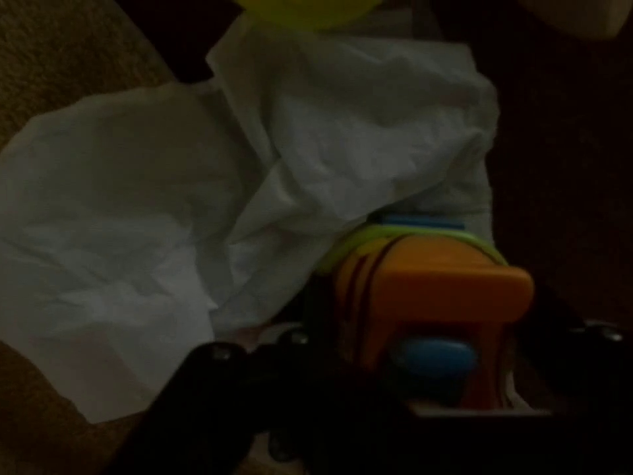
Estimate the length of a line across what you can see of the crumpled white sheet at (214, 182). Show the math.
Real size: about 7.8 cm
Endpoints: (166, 84), (278, 310)
Apparent size = sqrt((278 - 166)^2 + (310 - 84)^2) = 252 px
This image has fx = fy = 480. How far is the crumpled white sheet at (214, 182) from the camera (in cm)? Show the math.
Depth = focal length * real size / apparent size = 480 * 7.8 / 252 = 14.9 cm
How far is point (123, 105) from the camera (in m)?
0.143
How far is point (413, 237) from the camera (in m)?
0.149
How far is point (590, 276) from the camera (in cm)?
20.2
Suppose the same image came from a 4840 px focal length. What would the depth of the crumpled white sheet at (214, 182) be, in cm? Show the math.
Depth = focal length * real size / apparent size = 4840 * 7.8 / 252 = 149.8 cm
